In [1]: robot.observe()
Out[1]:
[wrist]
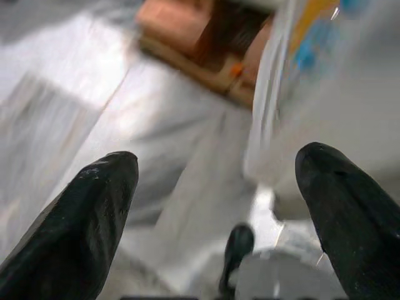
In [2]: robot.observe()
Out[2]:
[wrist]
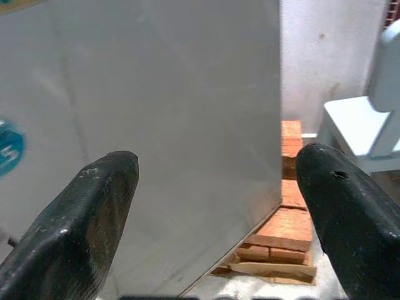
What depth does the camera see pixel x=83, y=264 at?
0.062m
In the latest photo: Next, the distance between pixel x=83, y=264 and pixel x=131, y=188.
0.035m
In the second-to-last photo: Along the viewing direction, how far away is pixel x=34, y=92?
0.849m
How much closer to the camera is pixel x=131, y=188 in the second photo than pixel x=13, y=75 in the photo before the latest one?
0.770m
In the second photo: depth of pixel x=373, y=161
0.662m
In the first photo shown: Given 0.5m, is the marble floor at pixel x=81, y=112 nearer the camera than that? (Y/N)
N
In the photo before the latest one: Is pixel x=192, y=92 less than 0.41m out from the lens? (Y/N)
N
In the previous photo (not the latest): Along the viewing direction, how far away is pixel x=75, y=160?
0.782m
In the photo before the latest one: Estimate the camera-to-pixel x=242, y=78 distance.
0.793m
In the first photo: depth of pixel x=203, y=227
0.688m
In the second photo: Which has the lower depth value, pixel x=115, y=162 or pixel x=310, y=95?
pixel x=115, y=162
